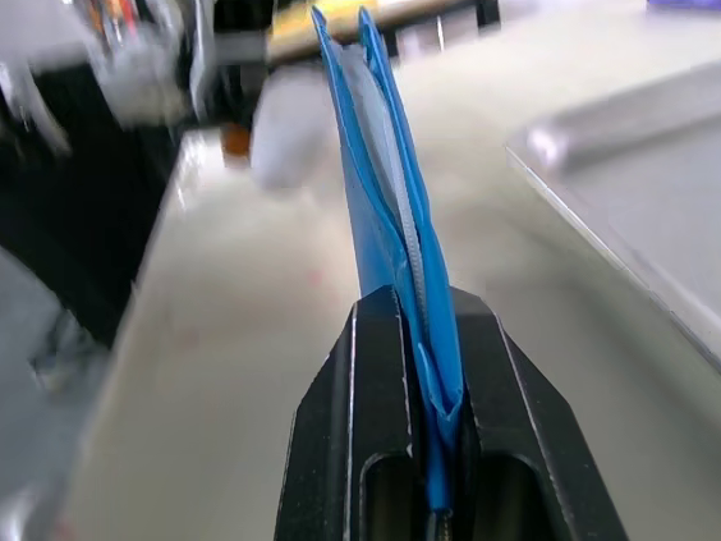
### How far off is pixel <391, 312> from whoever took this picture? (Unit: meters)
0.077 m from the camera.

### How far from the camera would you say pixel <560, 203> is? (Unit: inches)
10.4 in or so.

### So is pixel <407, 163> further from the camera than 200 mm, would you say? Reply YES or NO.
NO.

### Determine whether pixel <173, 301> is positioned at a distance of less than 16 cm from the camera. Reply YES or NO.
NO.

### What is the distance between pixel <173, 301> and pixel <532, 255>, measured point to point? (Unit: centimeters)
Approximately 22.1 cm.

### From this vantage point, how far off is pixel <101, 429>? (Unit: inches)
Approximately 9.4 in.

